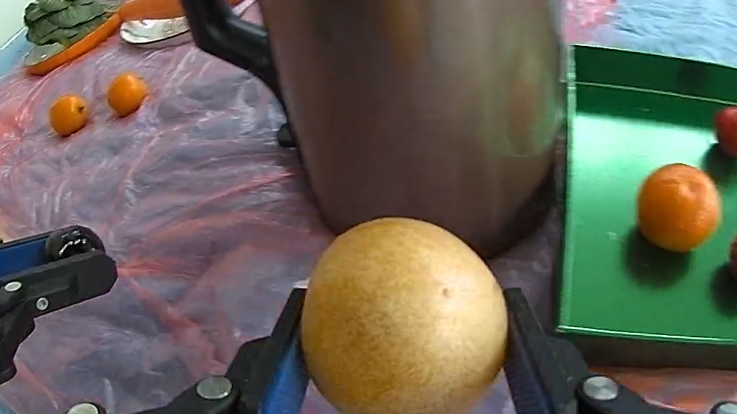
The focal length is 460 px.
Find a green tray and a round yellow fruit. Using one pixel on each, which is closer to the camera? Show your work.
Green tray: at (635, 303), depth ≈ 19.8 cm
Round yellow fruit: at (405, 317), depth ≈ 8.9 cm
Comparison: 8.9 < 19.8
Answer: round yellow fruit
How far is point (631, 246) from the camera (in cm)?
22.1
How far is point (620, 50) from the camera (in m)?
0.295
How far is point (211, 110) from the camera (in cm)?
33.3
